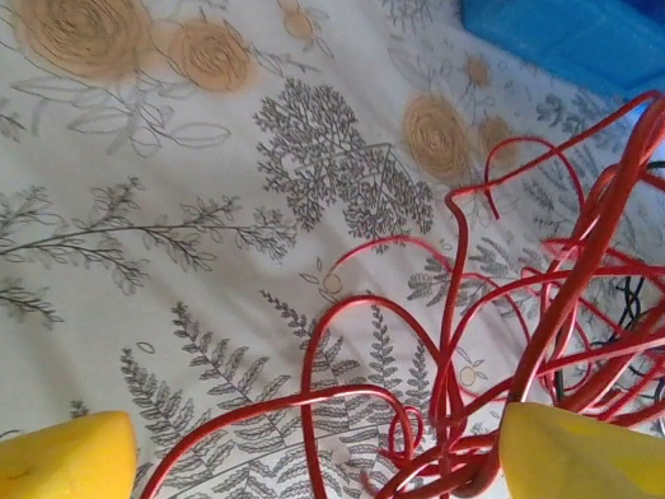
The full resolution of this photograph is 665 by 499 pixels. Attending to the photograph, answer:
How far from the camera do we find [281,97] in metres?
0.183

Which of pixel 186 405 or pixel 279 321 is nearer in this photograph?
pixel 186 405

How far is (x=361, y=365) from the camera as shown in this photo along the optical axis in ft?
0.584

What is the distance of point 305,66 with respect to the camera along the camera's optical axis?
192 mm

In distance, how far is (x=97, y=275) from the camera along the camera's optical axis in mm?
135

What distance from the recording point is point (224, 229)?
159 millimetres

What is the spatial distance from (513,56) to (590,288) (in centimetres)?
13.1

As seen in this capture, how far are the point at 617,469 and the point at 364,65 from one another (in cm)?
17.7

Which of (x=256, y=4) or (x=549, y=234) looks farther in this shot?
(x=549, y=234)

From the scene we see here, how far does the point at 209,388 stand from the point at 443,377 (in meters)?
0.090

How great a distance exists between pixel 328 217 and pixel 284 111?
0.138 feet

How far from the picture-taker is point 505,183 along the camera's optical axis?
245mm

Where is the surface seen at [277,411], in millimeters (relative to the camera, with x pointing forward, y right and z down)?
(157, -18, 52)

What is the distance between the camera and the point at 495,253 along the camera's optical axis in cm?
23.0

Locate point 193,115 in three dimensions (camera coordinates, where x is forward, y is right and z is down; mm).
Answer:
(162, -46, -44)

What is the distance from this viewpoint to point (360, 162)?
19.7 centimetres

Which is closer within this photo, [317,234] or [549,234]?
[317,234]

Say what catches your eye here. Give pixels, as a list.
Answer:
- cables (455, 458)
